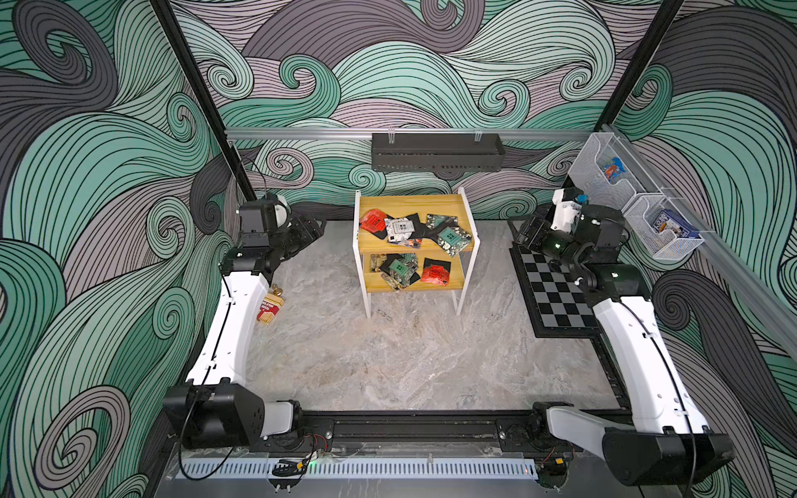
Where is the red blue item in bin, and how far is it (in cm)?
(611, 171), 85.5 cm
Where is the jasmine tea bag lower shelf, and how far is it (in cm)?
(400, 271), 86.3 cm
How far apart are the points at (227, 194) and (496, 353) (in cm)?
101.3
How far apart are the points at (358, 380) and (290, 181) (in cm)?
74.2
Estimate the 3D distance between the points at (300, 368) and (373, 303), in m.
0.289
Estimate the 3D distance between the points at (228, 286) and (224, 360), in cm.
11.9
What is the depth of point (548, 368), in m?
0.858
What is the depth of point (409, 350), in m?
0.894
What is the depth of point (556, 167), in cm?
109.1
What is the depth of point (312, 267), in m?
1.089
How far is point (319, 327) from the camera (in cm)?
94.3
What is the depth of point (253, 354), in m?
0.884
